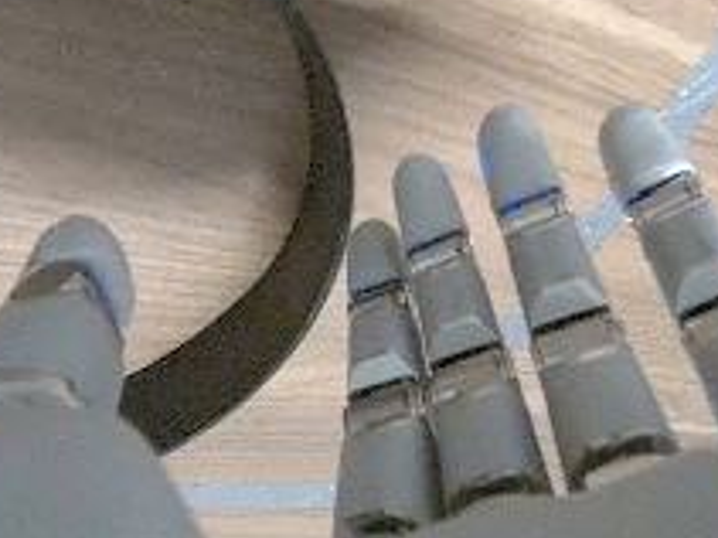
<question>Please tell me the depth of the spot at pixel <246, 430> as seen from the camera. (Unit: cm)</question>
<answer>31.9</answer>
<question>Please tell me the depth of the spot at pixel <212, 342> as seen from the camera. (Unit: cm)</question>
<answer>26.8</answer>
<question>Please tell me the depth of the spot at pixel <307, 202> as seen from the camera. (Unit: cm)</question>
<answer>24.2</answer>
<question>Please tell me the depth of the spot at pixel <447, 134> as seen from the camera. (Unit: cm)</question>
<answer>24.1</answer>
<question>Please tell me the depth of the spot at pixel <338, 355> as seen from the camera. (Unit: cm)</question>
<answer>30.1</answer>
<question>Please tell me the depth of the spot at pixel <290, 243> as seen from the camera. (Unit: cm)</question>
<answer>25.2</answer>
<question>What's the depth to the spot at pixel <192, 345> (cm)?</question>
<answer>27.1</answer>
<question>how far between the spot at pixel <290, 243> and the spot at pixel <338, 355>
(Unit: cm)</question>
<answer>6.5</answer>
